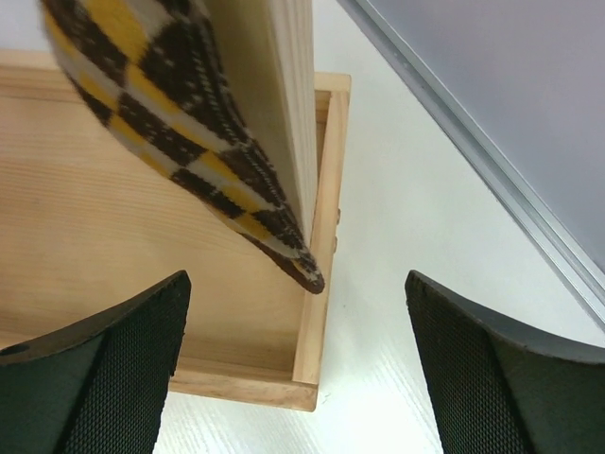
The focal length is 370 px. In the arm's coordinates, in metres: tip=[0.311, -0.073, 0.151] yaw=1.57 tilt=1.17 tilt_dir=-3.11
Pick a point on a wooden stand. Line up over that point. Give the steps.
Wooden stand: at (269, 95)
Spot straight below the gripper: (297, 283)
Gap right in the image ≈ 0.001 m
Gap up in the image ≈ 0.024 m
Image right, in the arm's axes = (cos(yaw), sin(yaw)) = (cos(1.57), sin(1.57)) = (0.001, 1.000)
Image up, in the arm's axes = (-sin(yaw), cos(yaw)) = (-1.000, 0.001)
Move = gap right · image right + gap up · image up = 0.001 · (0.001, 1.000) + 0.024 · (-1.000, 0.001) = (-0.024, 0.001) m
New position = tip + move = (0.311, -0.073) + (-0.024, 0.001) = (0.287, -0.072) m
Distance to move = √((-0.024)² + 0.001²) = 0.024 m
Lined up to begin with (within 0.02 m)? 0.024 ≥ 0.02, so no
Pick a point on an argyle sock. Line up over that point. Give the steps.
Argyle sock: at (180, 123)
Spot straight below the gripper: (297, 283)
Gap right in the image ≈ -0.021 m
Gap up in the image ≈ 0.022 m
Image right, in the arm's axes = (cos(yaw), sin(yaw)) = (cos(1.57), sin(1.57)) = (0.001, 1.000)
Image up, in the arm's axes = (-sin(yaw), cos(yaw)) = (-1.000, 0.001)
Move = gap right · image right + gap up · image up = -0.021 · (0.001, 1.000) + 0.022 · (-1.000, 0.001) = (-0.022, -0.021) m
New position = tip + move = (0.311, -0.073) + (-0.022, -0.021) = (0.289, -0.094) m
Distance to move = √((-0.022)² + (-0.021)²) = 0.030 m
Lined up to begin with (within 0.02 m)? 0.030 ≥ 0.02, so no
